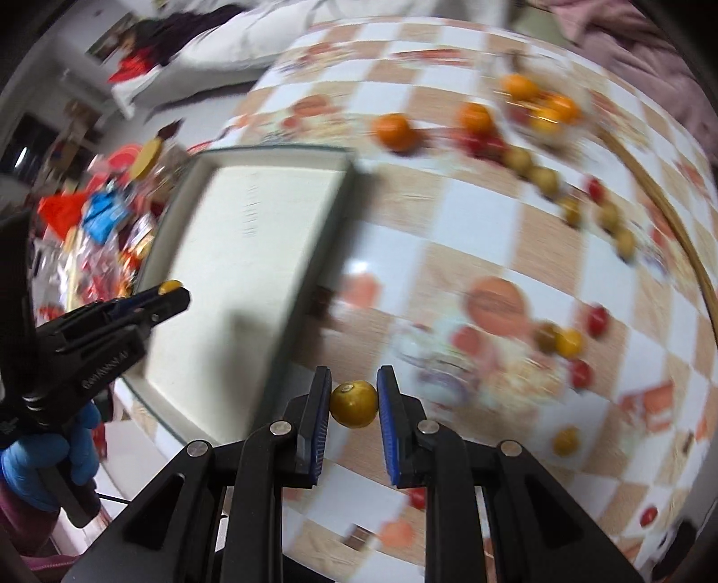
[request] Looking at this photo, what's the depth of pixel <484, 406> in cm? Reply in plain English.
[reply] Measured from the camera, pixel <484, 406> is 17.2 centimetres away.
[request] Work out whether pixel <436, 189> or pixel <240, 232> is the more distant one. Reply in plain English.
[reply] Comparing pixel <436, 189> with pixel <240, 232>, the object at greater depth is pixel <240, 232>.
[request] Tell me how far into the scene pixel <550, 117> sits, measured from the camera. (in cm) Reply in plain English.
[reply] Relative to the camera, pixel <550, 117> sits at a depth of 15.3 centimetres.
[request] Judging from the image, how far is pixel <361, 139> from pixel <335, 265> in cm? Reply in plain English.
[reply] The actual distance between pixel <361, 139> and pixel <335, 265> is close to 13.6 centimetres.
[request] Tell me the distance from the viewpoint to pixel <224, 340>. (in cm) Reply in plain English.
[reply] The distance between the lens and pixel <224, 340> is 23.4 centimetres.
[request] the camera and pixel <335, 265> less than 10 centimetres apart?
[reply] no
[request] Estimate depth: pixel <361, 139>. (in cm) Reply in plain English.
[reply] The range from the camera to pixel <361, 139> is 23.8 centimetres.
